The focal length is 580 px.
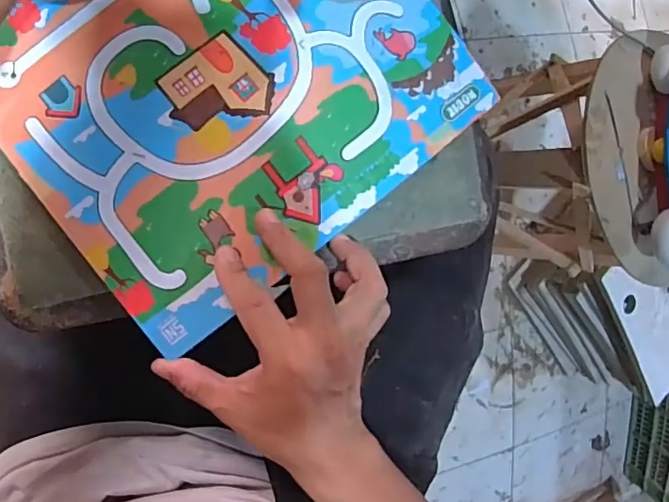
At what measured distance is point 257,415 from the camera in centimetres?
34.6

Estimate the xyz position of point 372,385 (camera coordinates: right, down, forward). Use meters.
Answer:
(0.033, 0.107, 0.464)

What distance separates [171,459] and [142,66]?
0.919 feet

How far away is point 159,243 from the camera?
35.5cm

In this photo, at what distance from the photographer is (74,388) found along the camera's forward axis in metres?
0.44

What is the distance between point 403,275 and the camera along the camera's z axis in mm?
473

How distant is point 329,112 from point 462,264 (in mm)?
187

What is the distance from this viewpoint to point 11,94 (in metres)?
0.32

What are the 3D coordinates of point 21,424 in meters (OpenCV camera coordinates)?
(-0.260, 0.151, 0.427)

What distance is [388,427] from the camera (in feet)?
1.53

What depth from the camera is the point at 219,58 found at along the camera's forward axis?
35.6 cm

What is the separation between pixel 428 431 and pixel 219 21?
368 mm

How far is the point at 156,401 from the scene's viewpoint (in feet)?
1.47

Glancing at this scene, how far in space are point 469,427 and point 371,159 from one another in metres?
0.97

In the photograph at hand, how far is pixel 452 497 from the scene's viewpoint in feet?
3.99

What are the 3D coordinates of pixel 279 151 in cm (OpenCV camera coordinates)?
(-3.4, -6.4, 37.2)

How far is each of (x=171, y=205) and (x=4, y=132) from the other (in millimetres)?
121

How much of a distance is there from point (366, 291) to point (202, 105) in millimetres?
156
